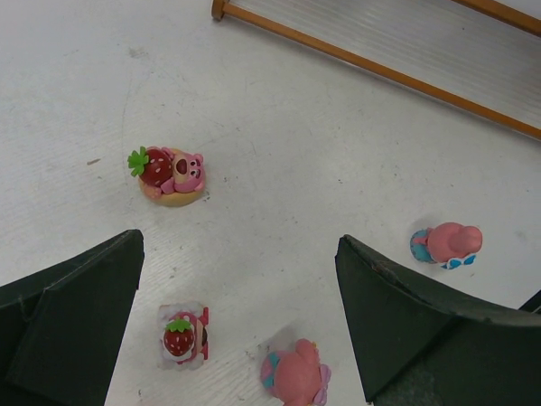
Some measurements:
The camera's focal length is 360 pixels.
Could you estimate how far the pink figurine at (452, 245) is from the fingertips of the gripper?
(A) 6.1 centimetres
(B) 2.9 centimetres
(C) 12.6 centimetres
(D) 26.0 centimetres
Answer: D
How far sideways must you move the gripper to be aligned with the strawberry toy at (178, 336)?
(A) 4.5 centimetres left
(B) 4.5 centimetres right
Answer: A
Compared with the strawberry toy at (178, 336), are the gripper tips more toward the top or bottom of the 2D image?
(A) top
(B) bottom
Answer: A
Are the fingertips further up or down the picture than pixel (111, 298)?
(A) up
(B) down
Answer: A
